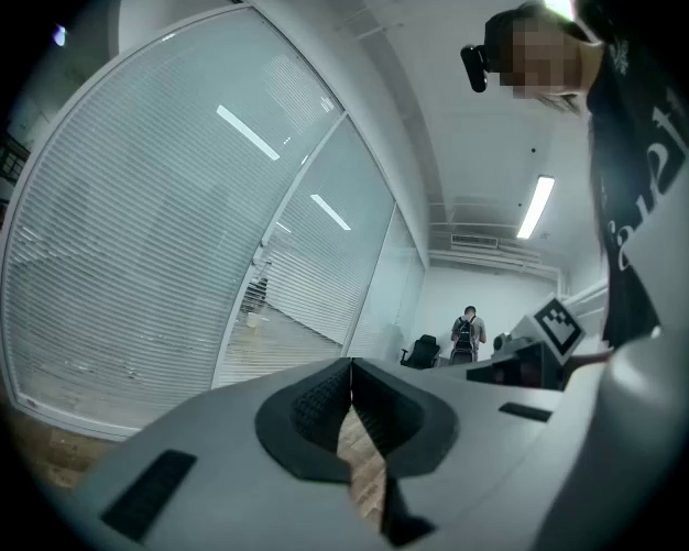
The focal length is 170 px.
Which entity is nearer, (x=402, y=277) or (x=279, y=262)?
(x=279, y=262)

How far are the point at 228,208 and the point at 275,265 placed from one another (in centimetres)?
40.2

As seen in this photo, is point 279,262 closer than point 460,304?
Yes

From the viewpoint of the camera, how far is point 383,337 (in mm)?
2264

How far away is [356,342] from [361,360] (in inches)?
69.39

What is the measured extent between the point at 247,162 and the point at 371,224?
3.998 feet

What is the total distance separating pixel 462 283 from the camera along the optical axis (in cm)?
335.0

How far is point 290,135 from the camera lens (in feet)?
2.69

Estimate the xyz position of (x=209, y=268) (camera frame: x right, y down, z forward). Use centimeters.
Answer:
(-64.7, -3.0, 67.3)

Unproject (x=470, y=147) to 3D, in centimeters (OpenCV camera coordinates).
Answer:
(190.1, -193.8, 175.7)

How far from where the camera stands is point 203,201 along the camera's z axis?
595mm

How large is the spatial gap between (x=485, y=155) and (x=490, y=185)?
1.929 feet

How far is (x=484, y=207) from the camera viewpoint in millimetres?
2542

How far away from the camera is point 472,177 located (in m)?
2.17

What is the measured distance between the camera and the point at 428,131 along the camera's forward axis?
185.4 cm

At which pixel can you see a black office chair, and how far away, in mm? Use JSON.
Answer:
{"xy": [423, 352], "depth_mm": 3072}

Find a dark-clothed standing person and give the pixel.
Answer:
(468,332)

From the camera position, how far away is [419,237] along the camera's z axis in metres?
2.83
